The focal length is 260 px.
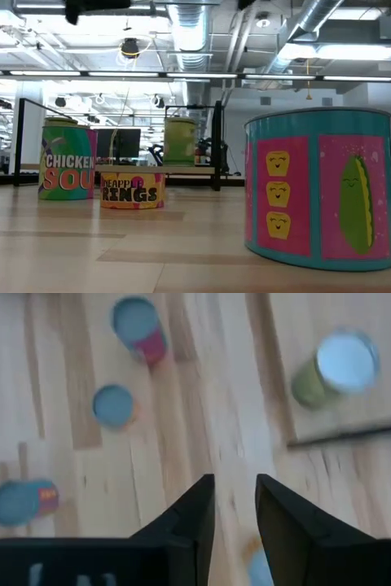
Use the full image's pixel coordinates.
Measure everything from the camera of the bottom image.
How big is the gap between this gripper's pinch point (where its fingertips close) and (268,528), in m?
0.025

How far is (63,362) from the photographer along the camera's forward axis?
1.464 ft

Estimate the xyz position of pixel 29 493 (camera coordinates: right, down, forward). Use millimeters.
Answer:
(-225, 73, 372)

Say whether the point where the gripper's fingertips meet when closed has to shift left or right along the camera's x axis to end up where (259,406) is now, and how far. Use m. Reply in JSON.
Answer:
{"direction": "right", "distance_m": 0.085}

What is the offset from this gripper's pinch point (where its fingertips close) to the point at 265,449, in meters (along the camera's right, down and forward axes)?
(0.093, -0.004, 0.303)

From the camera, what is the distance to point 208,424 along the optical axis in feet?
1.382

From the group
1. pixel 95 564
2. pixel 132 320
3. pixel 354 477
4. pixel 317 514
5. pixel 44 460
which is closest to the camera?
pixel 95 564

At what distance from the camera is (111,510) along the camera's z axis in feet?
1.370

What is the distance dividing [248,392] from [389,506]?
0.284 m

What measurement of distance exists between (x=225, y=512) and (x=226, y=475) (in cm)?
5.8

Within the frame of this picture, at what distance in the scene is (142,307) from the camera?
1.192 ft

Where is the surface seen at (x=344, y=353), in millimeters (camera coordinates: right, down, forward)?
(158, -92, 268)

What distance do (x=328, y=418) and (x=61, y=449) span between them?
1.349ft

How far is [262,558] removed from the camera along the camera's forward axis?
344mm

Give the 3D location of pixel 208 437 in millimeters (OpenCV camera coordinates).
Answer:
(22, -3, 419)

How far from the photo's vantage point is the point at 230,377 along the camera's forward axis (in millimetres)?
426

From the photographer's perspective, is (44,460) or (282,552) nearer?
(282,552)

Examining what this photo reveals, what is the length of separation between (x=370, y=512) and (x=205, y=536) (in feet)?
1.395

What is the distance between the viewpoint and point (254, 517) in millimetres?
403

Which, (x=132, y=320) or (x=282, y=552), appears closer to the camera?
(x=282, y=552)

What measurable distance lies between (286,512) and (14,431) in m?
0.486

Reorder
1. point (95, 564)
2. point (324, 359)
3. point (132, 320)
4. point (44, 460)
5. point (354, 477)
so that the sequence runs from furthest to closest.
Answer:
point (44, 460), point (354, 477), point (132, 320), point (324, 359), point (95, 564)

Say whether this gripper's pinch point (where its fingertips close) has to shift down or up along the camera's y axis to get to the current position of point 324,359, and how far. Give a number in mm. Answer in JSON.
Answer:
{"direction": "up", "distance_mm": 103}

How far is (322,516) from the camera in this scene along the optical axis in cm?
6.7

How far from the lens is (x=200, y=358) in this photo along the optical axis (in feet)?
1.417

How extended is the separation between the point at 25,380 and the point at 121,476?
226 millimetres

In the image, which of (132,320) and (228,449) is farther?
(228,449)
